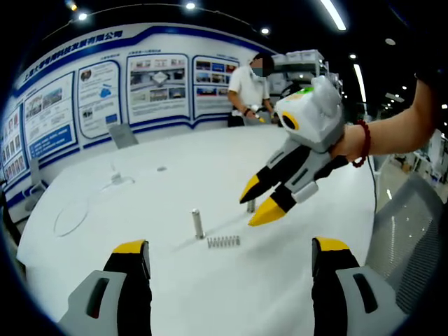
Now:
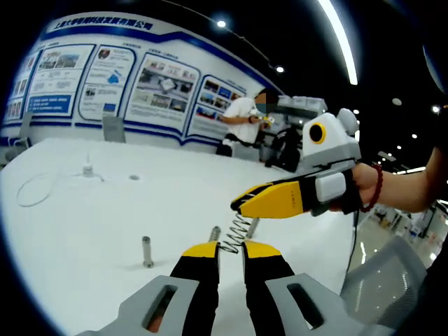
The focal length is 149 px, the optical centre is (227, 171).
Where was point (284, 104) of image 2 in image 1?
[280, 63]
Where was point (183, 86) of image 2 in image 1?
[176, 74]
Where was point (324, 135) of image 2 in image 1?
moved
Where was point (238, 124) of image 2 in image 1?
[242, 94]
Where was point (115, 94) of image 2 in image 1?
[112, 105]
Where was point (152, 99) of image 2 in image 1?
[150, 96]
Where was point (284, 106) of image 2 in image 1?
[280, 64]
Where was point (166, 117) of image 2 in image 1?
[169, 107]
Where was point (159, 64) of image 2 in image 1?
[144, 62]
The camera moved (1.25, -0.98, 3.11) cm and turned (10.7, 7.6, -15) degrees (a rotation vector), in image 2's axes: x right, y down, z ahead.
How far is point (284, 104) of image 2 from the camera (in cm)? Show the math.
Match in image 1: (280, 63)
Lens distortion: too large to triangulate
Estimated depth: about 237.5 cm
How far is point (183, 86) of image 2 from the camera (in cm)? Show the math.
Match in image 1: (176, 74)
Lens distortion: too large to triangulate
Estimated depth: about 192.7 cm
